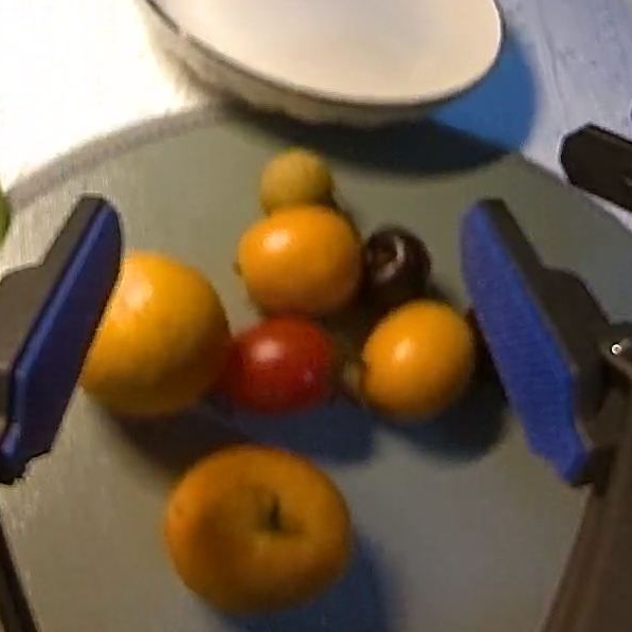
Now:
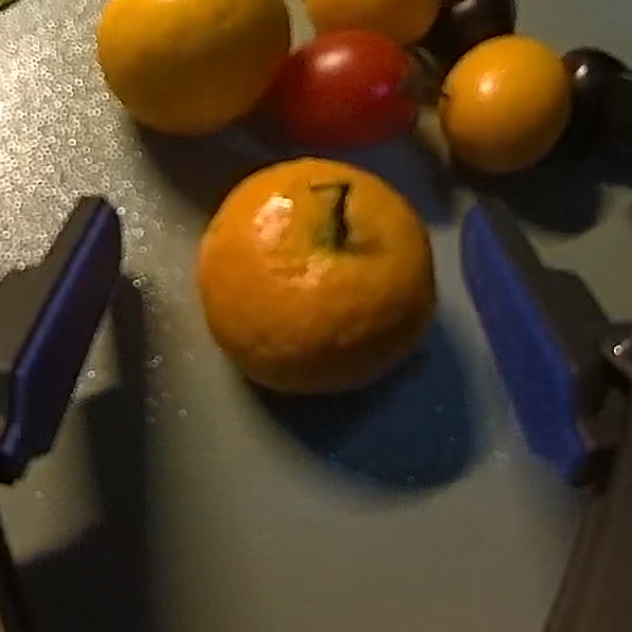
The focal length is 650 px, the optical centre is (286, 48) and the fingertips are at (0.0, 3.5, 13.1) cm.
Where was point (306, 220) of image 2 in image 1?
[246, 512]
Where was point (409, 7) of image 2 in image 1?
[333, 286]
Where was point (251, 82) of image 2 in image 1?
[200, 381]
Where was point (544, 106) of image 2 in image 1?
[450, 365]
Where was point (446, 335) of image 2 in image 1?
[367, 552]
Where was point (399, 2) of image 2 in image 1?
[324, 284]
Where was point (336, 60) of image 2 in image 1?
[270, 352]
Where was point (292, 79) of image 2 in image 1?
[234, 370]
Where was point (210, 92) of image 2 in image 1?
[166, 395]
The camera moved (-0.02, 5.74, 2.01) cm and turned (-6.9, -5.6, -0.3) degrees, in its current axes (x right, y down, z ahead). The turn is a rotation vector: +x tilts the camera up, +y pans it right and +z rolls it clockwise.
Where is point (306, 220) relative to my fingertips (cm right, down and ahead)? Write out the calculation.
In image 1: (246, 512)
Lens distortion: too large to triangulate
Estimated depth ≈ 10.6 cm
Right of the camera = (x − centre x) × depth ÷ focal length = (306 − 286) × 10.6 ÷ 650 = 0.3 cm
Down from the camera = (y − centre y) × depth ÷ focal length = (220 − 48) × 10.6 ÷ 650 = 2.8 cm
From the fingertips = (right, down, depth) − fingertips = (0.3, 2.8, 10.6) − (0.0, 3.5, 13.1) = (0.3, -0.7, -2.5) cm
Between the fingers? maybe
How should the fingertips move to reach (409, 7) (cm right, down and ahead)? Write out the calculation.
In image 1: (333, 286)
Lens distortion: small
Corrected for the turn = (333, 286) rotated by (6.9, 5.6, 0.3) degrees = (394, 203)
Parallax in y = 203 − 7 = 196 px
Pixels from centre = 203 − 48 = 155 px
Depth = (focal length × move down − pixels from centre × move ahead) ÷ parallax = (650 × 5.74 − 155 × 2.01) ÷ 196 = (3731 − 311.55) ÷ 196 = 3419.45 ÷ 196 = 17.4 cm
Right of the camera = (x − centre x) × depth ÷ focal length = (409 − 286) × 17.4 ÷ 650 = 3.3 cm
Down from the camera = (y − centre y) × depth ÷ focal length = (7 − 48) × 17.4 ÷ 650 = -1.1 cm
From the fingertips = (right, down, depth) − fingertips = (3.3, -1.1, 17.4) − (0.0, 3.5, 13.1) = (3.3, -4.6, 4.3) cm
Between the fingers? no
